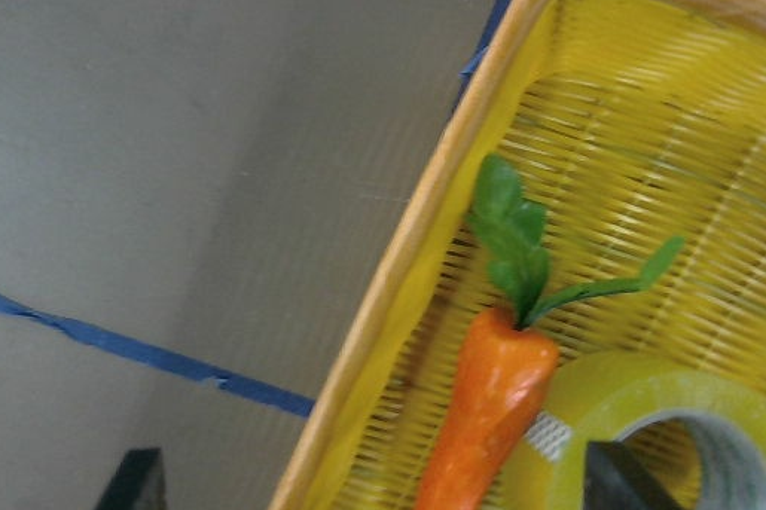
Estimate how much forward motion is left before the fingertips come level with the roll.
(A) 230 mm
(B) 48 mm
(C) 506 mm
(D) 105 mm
D

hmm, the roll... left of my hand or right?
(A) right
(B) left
A

